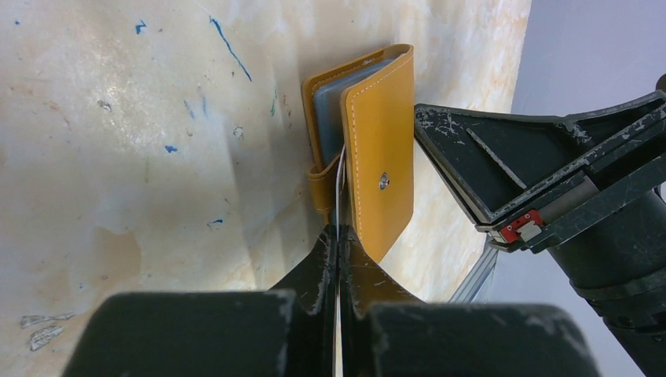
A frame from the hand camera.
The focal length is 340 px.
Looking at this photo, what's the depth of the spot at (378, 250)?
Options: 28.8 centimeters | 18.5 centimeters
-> 18.5 centimeters
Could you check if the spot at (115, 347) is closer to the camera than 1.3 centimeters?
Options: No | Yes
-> No
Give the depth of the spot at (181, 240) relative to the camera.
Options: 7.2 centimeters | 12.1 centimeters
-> 12.1 centimeters
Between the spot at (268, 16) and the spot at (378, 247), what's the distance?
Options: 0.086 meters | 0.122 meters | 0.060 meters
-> 0.122 meters
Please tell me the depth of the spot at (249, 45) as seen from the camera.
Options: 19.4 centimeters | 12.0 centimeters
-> 12.0 centimeters
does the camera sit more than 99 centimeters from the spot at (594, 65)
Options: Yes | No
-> No
